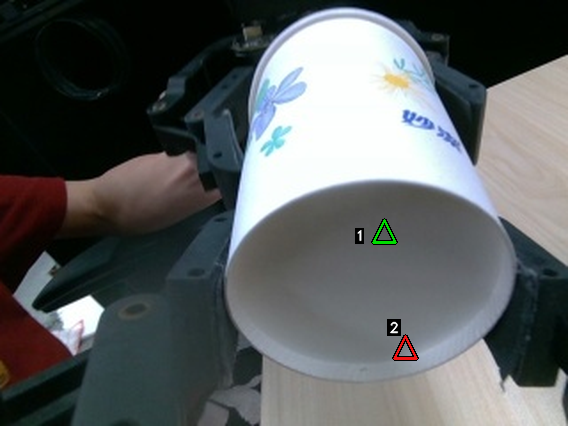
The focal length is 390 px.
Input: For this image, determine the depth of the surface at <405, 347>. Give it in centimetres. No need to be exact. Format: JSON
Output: {"estimate_cm": 7}
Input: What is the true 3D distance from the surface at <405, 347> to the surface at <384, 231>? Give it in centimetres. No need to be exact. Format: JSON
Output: {"estimate_cm": 3}
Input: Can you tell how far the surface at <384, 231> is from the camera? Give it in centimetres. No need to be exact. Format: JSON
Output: {"estimate_cm": 6}
